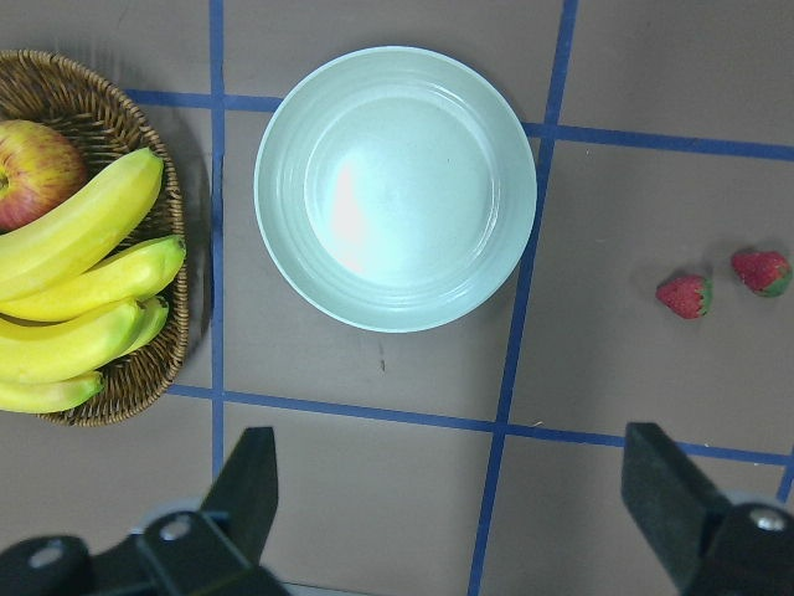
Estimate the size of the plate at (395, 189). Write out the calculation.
True size ~ 19.8 cm
Edges: (395, 46), (395, 332)
Size in the image = 332 - 46 = 286 px
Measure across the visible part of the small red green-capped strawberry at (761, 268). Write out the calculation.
True size ~ 3.0 cm
Edges: (761, 252), (761, 296)
Size in the image = 296 - 252 = 44 px
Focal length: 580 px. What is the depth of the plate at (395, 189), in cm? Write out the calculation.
Distance = focal length * true size / size in the image = 580 * 19.8 / 286 = 40.2 cm
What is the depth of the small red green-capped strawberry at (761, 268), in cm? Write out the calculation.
Distance = focal length * true size / size in the image = 580 * 3.0 / 44 = 39.5 cm
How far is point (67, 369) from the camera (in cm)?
39.7
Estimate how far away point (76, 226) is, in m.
0.373
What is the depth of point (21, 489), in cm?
53.9
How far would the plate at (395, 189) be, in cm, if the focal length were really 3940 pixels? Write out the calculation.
Distance = focal length * true size / size in the image = 3940 * 19.8 / 286 = 272.8 cm
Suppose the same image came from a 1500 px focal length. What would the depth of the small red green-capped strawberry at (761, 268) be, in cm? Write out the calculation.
Distance = focal length * true size / size in the image = 1500 * 3.0 / 44 = 102.3 cm
